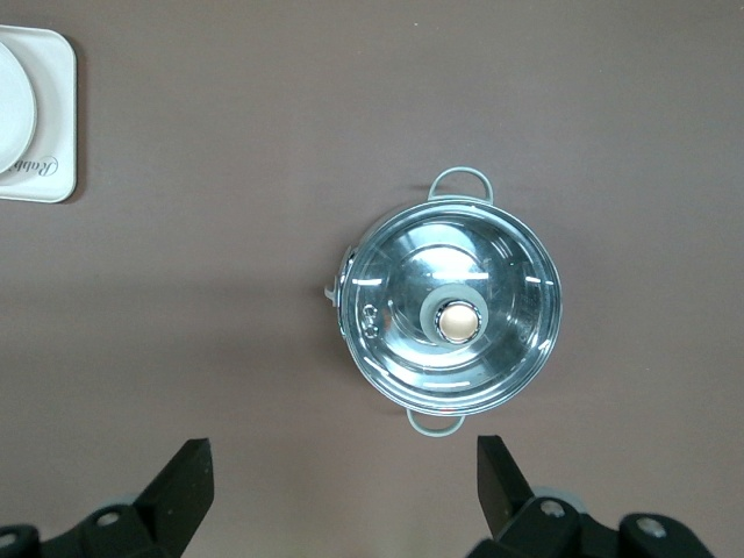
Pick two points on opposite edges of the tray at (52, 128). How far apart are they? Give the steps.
True span ≈ 22.1 cm
Opposite edges: (38, 28), (38, 201)
Span in pixels = 201 - 28 = 173 px
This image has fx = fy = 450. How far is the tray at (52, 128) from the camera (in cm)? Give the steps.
Depth = focal length * true span / span in pixels = 450 * 22.1 / 173 = 57.5 cm
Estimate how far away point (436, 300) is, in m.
0.454
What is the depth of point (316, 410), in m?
0.648
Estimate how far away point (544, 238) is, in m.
0.609
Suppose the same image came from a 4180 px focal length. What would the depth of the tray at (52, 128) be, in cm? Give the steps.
Depth = focal length * true span / span in pixels = 4180 * 22.1 / 173 = 534.0 cm
